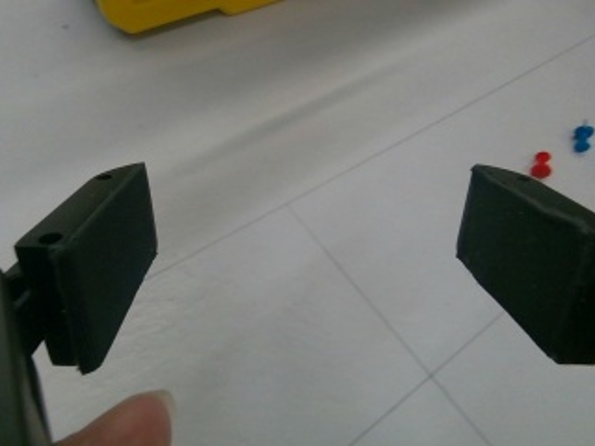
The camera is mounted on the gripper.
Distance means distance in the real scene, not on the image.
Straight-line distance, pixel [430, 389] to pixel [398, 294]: 4 cm.
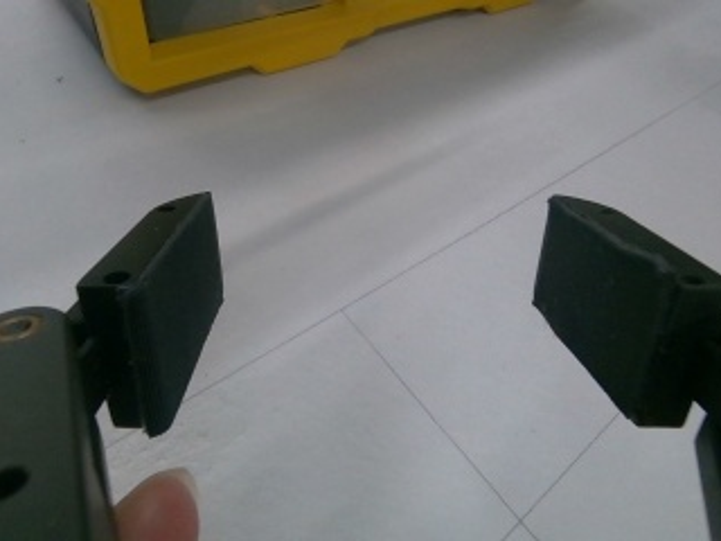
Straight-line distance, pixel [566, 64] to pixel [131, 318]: 35 cm.
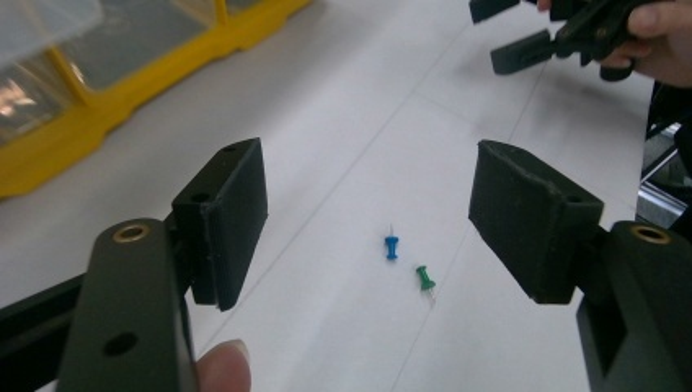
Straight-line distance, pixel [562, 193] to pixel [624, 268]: 2 cm.
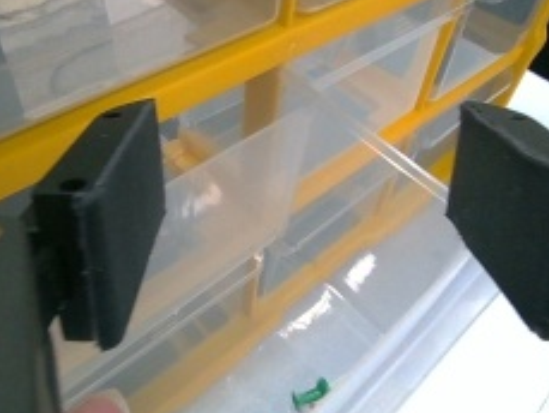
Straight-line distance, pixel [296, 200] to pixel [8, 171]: 13 cm.
